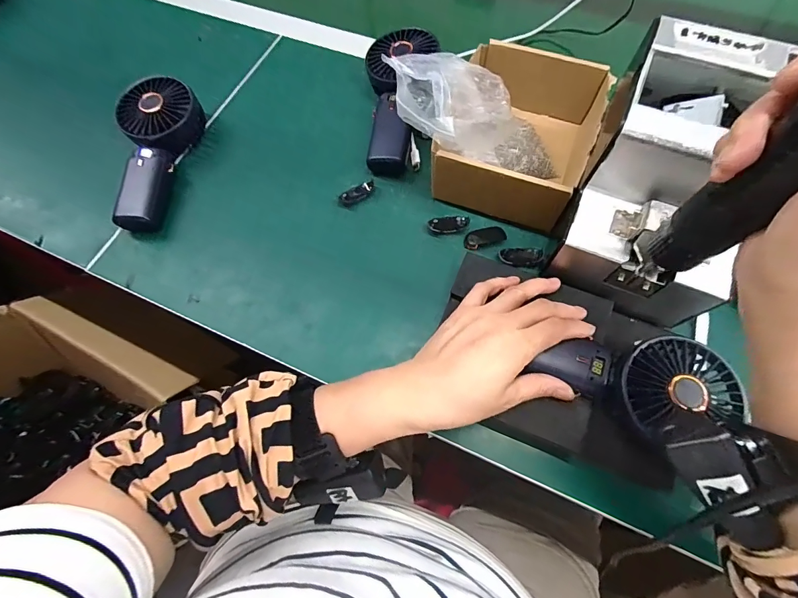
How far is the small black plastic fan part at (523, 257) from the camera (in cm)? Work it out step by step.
Edges: (497, 256), (544, 258)
Physical span ≈ 4.7 cm
Span in the image = sqrt((544 - 497)^2 + (258 - 256)^2) = 47 px
Focal length ≈ 380 px
Distance from the camera = focal length * physical span / span in the image = 380 * 4.7 / 47 = 38.0 cm
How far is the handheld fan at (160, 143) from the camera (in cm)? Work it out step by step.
Edges: (162, 75), (157, 232)
Physical span ≈ 17.4 cm
Span in the image = sqrt((162 - 157)^2 + (232 - 75)^2) = 157 px
Distance from the camera = focal length * physical span / span in the image = 380 * 17.4 / 157 = 42.1 cm
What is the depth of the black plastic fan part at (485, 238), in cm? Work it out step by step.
Edges: (463, 242), (505, 232)
Physical span ≈ 4.5 cm
Span in the image = sqrt((505 - 463)^2 + (242 - 232)^2) = 43 px
Distance from the camera = focal length * physical span / span in the image = 380 * 4.5 / 43 = 39.8 cm
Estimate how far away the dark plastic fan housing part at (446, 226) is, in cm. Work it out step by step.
Edges: (427, 226), (469, 223)
Physical span ≈ 4.4 cm
Span in the image = sqrt((469 - 427)^2 + (226 - 223)^2) = 42 px
Distance from the camera = focal length * physical span / span in the image = 380 * 4.4 / 42 = 39.8 cm
